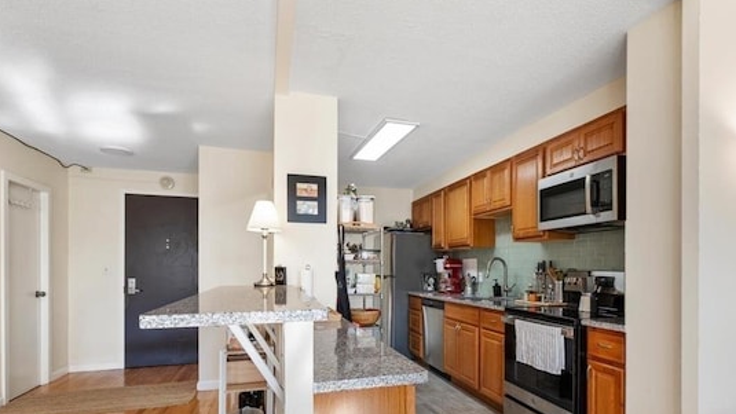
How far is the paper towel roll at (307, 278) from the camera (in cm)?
264.1
